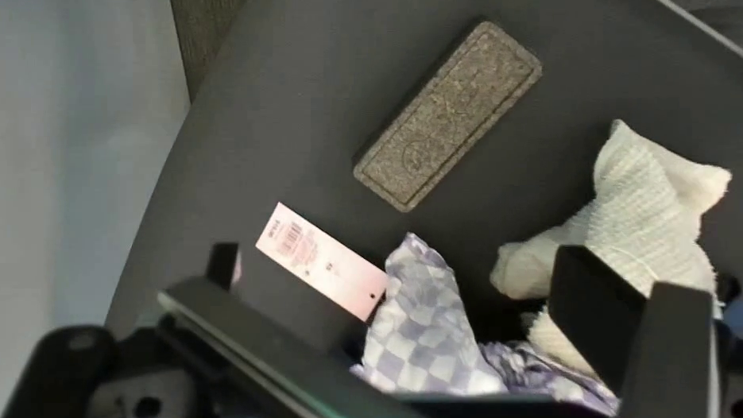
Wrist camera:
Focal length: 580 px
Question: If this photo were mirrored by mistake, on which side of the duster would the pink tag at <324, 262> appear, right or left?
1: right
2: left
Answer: 1

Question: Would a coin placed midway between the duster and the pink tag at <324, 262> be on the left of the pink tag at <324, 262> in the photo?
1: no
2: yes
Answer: 1

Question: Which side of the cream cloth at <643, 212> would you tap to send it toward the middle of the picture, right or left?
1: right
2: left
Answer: 1

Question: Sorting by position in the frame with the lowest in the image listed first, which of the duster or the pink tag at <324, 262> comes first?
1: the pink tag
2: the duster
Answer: 1

